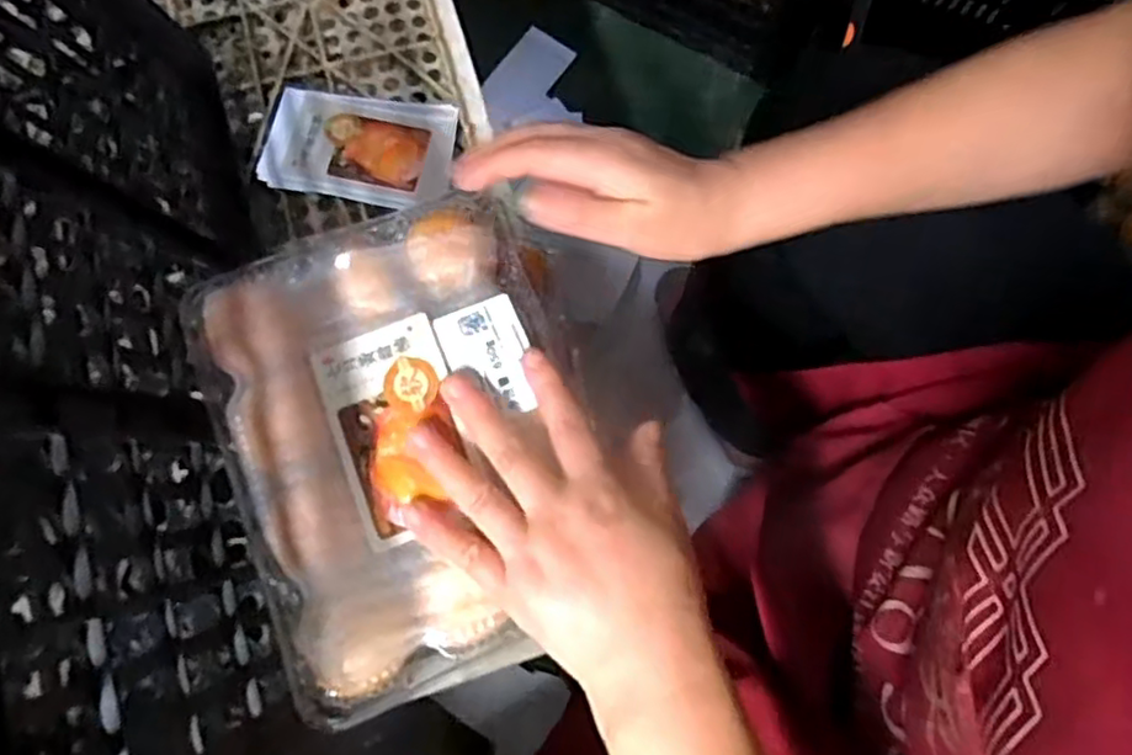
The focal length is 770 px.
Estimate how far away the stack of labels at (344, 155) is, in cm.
56.7
